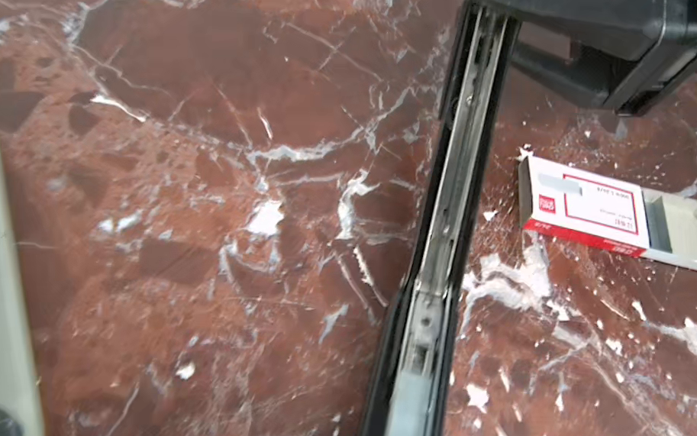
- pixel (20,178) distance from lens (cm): 23.0
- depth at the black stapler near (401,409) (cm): 18.6
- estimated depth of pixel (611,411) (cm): 23.7
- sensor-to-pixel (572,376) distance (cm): 24.1
